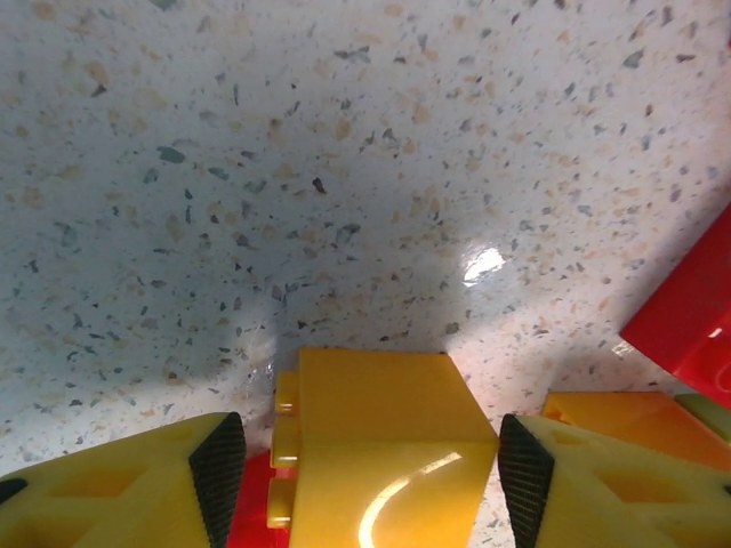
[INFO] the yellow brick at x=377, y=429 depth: 8 centimetres
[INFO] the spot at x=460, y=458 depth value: 9 centimetres
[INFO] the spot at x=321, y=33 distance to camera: 8 centimetres
